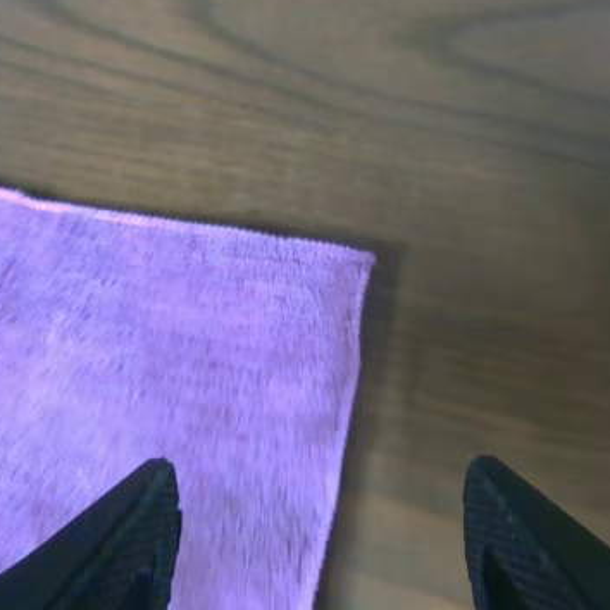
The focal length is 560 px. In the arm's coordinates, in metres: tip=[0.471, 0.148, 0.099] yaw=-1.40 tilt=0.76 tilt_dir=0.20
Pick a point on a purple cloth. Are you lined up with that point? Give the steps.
Purple cloth: pixel (26, 343)
Going straight down, the gripper lands at: (321, 496)
Error right in the picture ≈ -0.112 m
Error up in the picture ≈ 0.053 m
Picture right, in the arm's axes = (cos(yaw), sin(yaw)) = (cos(-1.40), sin(-1.40)) = (0.170, -0.985)
Picture up, in the arm's axes = (-sin(yaw), cos(yaw)) = (0.985, 0.170)
Move = error right × picture right + error up × picture up = -0.112 × (0.170, -0.985) + 0.053 × (0.985, 0.170) = (0.033, 0.119) m
Target = tip + move = (0.471, 0.148) + (0.033, 0.119) = (0.504, 0.267) m
Length of the move = √(0.033² + 0.119²) = 0.123 m
Lined up (within 0.02 m)? 0.123 ≥ 0.02, so no
